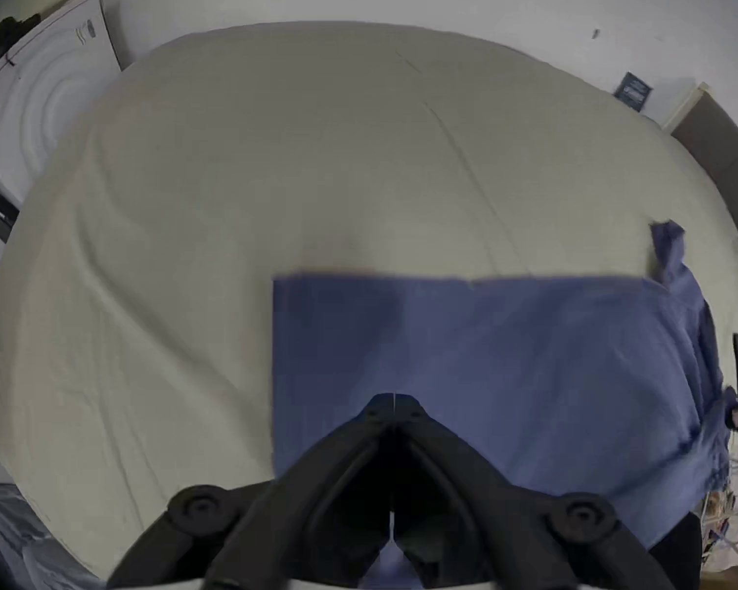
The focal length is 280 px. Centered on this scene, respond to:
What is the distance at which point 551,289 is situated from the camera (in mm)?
224

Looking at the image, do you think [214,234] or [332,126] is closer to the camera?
[214,234]

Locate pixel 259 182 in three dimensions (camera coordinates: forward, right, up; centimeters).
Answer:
(24.3, -10.8, 10.8)

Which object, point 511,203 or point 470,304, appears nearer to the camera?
point 470,304

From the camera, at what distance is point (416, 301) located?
211 millimetres

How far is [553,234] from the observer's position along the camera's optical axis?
24.6 cm

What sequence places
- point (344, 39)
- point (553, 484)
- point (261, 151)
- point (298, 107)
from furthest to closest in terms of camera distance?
point (344, 39) > point (298, 107) > point (261, 151) > point (553, 484)

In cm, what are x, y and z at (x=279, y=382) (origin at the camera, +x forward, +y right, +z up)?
(18.3, -6.3, -6.1)

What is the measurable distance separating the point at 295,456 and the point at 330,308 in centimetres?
10.9

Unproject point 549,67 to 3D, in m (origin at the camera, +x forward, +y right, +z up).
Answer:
(0.511, 0.520, 0.681)

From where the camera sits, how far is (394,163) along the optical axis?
0.26 metres

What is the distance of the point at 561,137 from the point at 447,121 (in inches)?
8.37

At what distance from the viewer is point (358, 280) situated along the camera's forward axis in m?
0.21

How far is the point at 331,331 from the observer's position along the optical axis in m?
0.20

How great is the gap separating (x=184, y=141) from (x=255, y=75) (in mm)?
179

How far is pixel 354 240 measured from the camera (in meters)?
0.23

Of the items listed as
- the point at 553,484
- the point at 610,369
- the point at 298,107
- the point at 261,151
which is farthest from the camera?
the point at 298,107

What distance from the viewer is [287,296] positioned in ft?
0.67

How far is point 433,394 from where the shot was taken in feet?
0.61

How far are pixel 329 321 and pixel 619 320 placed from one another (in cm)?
30.0

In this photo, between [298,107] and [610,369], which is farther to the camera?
[298,107]

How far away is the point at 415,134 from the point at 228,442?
13.76 inches

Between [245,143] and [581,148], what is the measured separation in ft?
1.63
